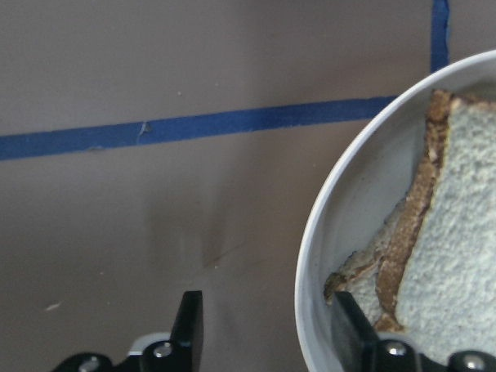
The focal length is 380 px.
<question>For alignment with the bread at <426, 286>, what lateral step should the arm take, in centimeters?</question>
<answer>right 6.8</answer>
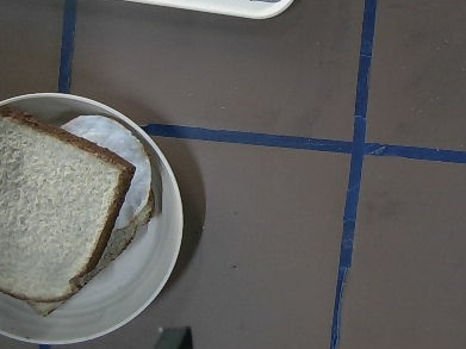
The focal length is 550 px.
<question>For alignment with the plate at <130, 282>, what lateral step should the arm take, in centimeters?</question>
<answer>left 16.6</answer>
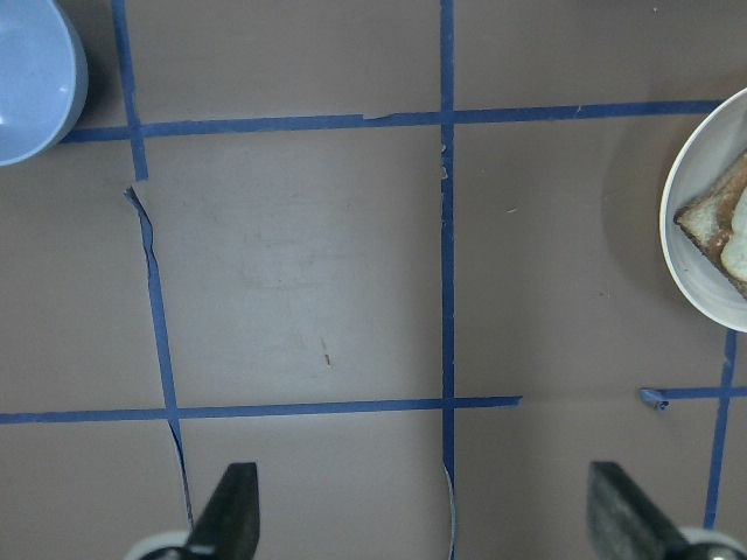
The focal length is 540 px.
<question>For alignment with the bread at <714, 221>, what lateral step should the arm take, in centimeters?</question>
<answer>right 24.4</answer>
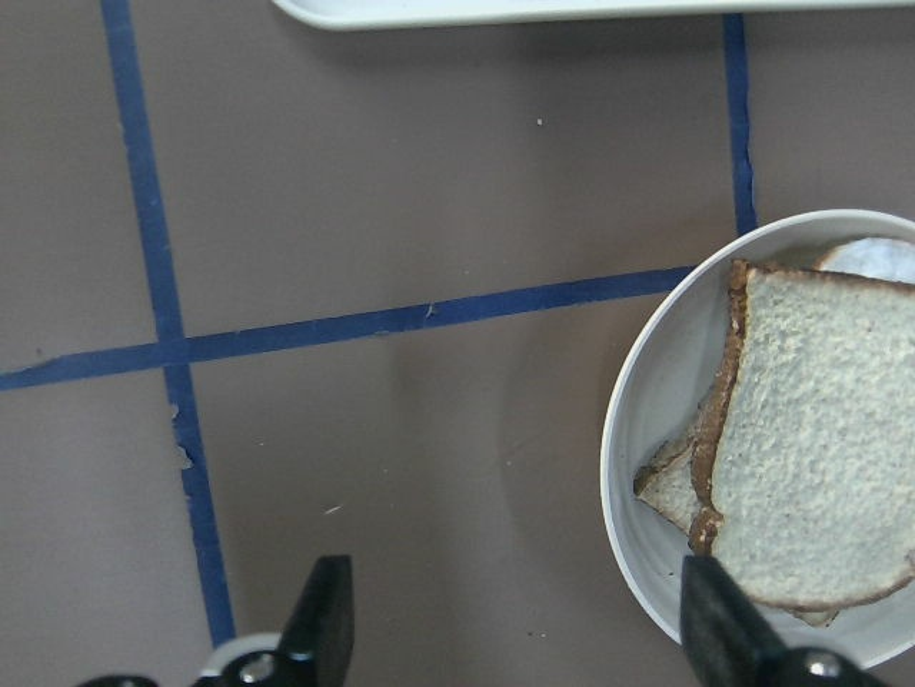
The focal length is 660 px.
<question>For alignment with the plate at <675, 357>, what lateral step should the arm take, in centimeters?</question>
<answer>right 7.8</answer>
